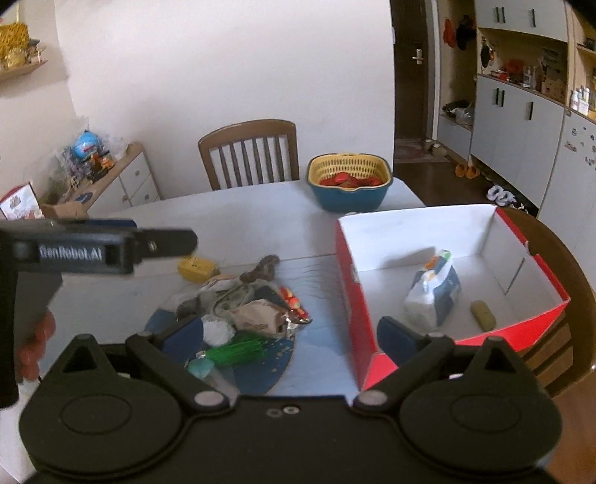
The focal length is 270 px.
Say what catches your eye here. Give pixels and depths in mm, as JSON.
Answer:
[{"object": "yellow packet", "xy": [197, 269], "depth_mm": 441}, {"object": "blue mat", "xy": [276, 365], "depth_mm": 333}, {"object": "white-and-blue packet", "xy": [434, 294], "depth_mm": 315}]

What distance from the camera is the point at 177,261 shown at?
0.512 m

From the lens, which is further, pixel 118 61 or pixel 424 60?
pixel 424 60

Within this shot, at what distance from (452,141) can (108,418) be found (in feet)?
10.192

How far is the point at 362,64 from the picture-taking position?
1032 millimetres

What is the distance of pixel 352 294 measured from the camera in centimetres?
31.2

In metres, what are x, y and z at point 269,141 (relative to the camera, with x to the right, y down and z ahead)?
(-0.107, -0.529, 1.229)

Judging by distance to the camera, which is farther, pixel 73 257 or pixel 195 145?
pixel 195 145

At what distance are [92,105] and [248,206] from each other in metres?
1.175

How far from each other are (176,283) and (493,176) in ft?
8.661

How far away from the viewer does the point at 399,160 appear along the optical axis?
2.438m

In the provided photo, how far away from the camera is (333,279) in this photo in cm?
43.3

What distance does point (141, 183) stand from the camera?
1175 millimetres

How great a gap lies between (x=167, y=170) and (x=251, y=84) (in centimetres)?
61.0

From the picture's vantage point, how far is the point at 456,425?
0.041m

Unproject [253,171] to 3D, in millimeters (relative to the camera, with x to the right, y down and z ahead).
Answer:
(-192, -412, 1326)

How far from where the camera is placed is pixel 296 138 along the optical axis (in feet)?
4.153

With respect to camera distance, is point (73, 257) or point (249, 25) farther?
point (249, 25)
